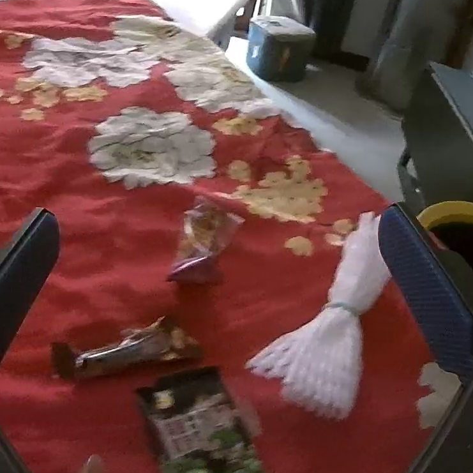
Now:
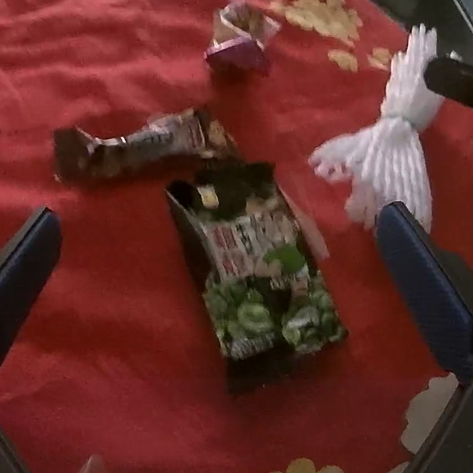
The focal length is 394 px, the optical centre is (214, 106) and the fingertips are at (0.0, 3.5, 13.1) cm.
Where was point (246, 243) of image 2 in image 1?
[194, 429]
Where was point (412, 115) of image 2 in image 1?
[353, 303]
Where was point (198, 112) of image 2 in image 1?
[163, 322]
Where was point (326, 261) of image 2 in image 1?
[259, 436]
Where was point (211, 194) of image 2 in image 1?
[167, 397]
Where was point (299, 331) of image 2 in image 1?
out of view
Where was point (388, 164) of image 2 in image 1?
[315, 364]
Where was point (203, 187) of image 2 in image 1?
[162, 392]
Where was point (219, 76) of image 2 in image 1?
[182, 285]
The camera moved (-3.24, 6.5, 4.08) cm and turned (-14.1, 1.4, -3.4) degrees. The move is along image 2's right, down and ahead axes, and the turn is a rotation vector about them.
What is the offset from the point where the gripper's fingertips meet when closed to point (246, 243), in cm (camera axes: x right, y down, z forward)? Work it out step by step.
In image 1: (194, 429)
Lens distortion: too large to triangulate
Depth by eye ≈ 12.8 cm
Right of the camera ≈ 1.1 cm
Down from the camera ≈ 4.7 cm
From the fingertips = (right, down, depth) - fingertips = (1.1, 4.7, 12.8) - (0.0, 3.5, 13.1) = (1.1, 1.2, -0.3) cm
Would the fingertips close on that exact spot? maybe
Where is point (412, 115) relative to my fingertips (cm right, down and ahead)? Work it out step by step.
In image 1: (353, 303)
Lens distortion: large, but it mostly cancels out here
Corrected for the turn = (353, 303) rotated by (14.1, -1.4, 3.4) degrees = (323, 199)
Disparity in x = 323 - 412 = -89 px
Pixels from centre = 323 - 214 = 109 px
Depth = (focal length · move right - pixels from centre · move ahead) / disparity = (394 · (-3.24) - 109 · 4.08) / (-89) = (-1276.56 - 444.72) / (-89) = -1721.28 / (-89) = 19.3 cm
Right of the camera ≈ 10.6 cm
Down from the camera ≈ 0.5 cm
From the fingertips = (right, down, depth) - fingertips = (10.6, 0.5, 19.3) - (0.0, 3.5, 13.1) = (10.6, -3.0, 6.2) cm
Would the fingertips close on that exact spot? no
